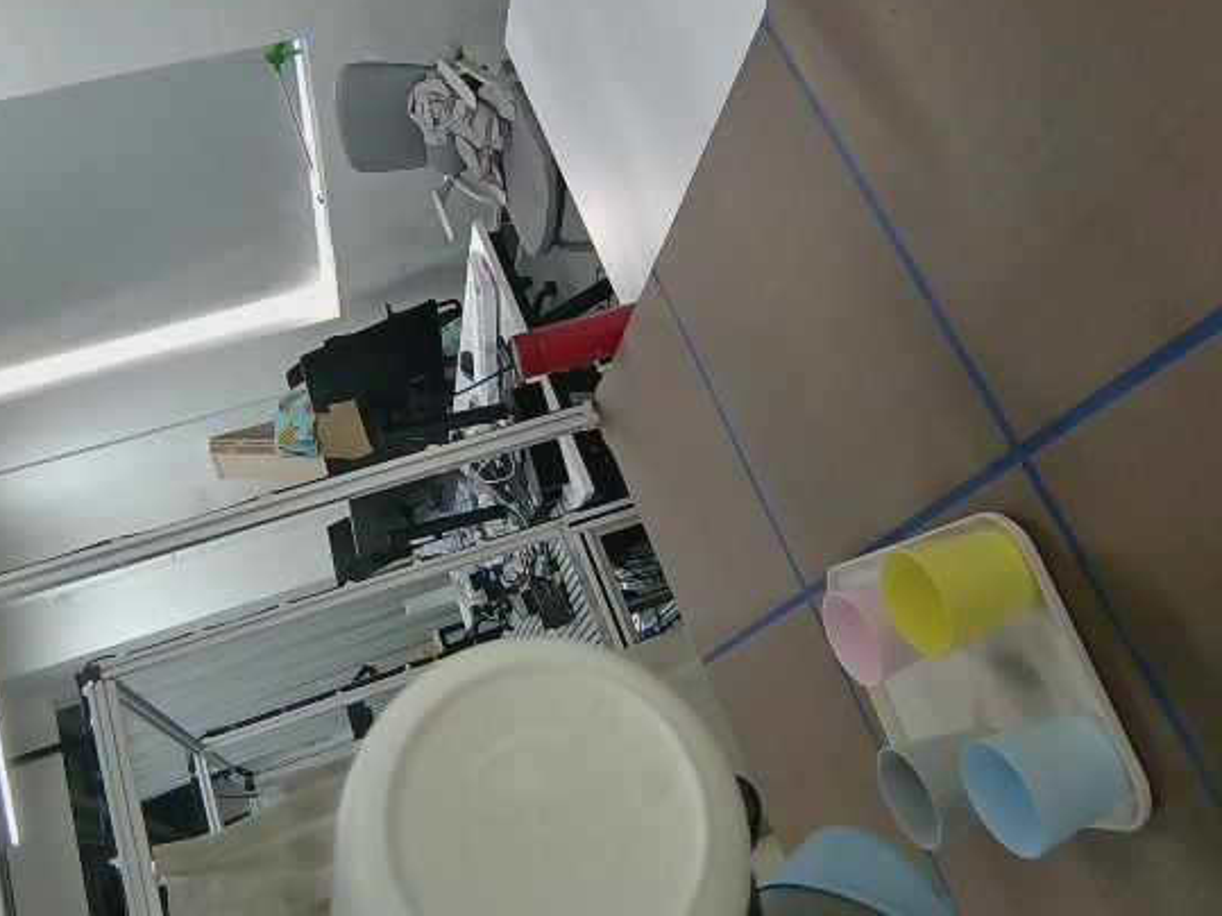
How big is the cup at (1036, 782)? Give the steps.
Physical span ~ 9.8 cm
Endpoints: (978, 812), (1114, 744)
Apparent span = sqrt((1114 - 978)**2 + (812 - 744)**2) = 152 px
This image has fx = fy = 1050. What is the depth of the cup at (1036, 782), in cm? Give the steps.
Distance = focal length * physical span / apparent span = 1050 * 9.8 / 152 = 67.7 cm
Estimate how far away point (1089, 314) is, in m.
0.615
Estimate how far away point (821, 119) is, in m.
0.819
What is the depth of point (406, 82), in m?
3.004
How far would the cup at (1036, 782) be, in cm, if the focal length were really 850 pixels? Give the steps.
Distance = focal length * physical span / apparent span = 850 * 9.8 / 152 = 54.8 cm
